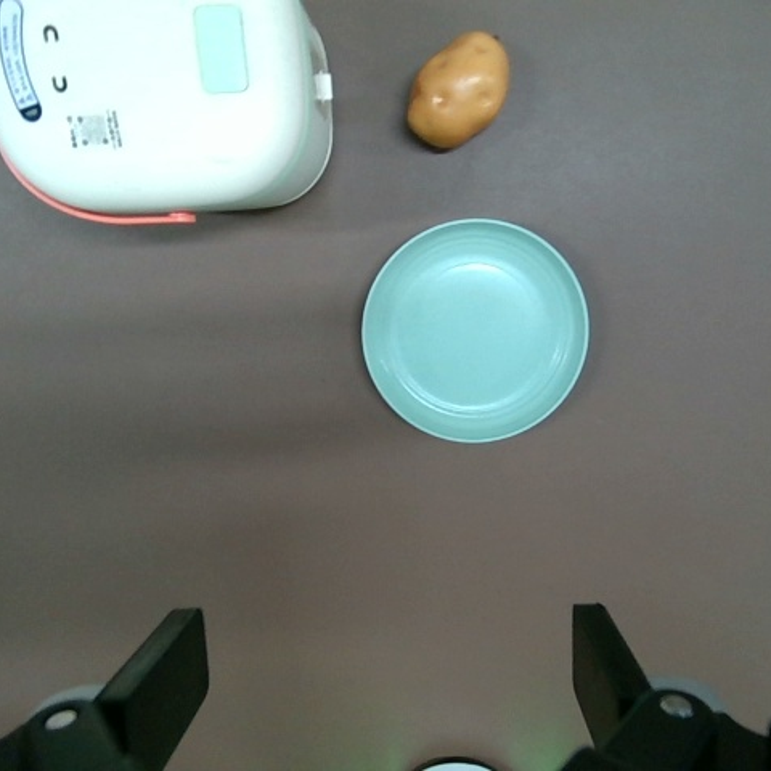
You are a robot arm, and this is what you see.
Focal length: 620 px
### Would the brown potato @ 456,95 remain out ahead of the end effector after it moves 22 cm forward?
Yes

### how far to the plate @ 476,314 from gripper tips in each direction
(Unit: cm)
right 4.5 / up 6.6 / forward 41.0

### is the brown potato @ 456,95 more right than the gripper fingers
Yes

### gripper cam: up or down to line up with the brown potato @ 456,95?
up

